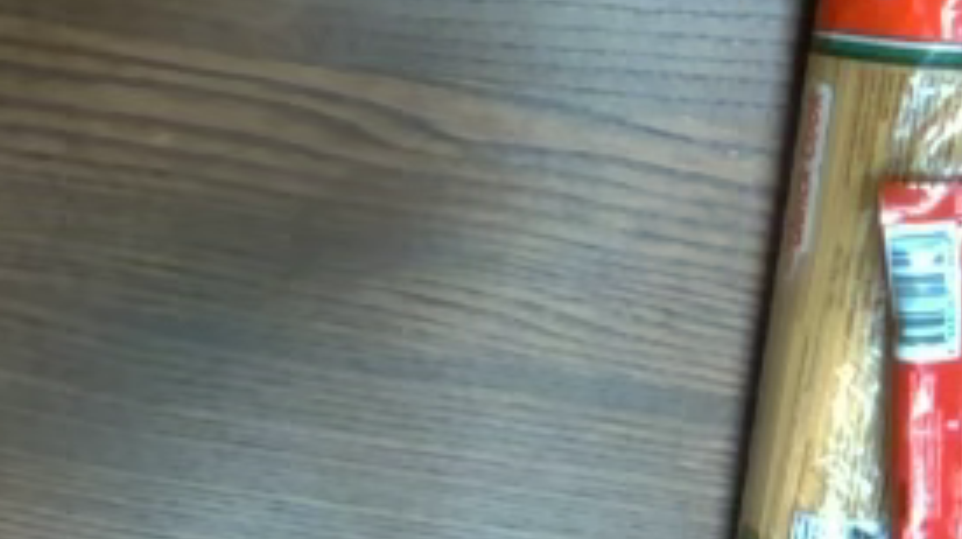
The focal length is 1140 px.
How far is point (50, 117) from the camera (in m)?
0.289
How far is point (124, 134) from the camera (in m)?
0.290
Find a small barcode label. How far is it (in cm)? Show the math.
Pixel: (918, 243)
Edge pixels: (923, 225), (923, 362)
Size in pixels = 362 − 225 = 137 px
Actual size ≈ 3.2 cm
Distance from the camera = focal length × actual size ÷ size in pixels = 1140 × 3.2 ÷ 137 = 26.6 cm
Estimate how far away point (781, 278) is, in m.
0.291
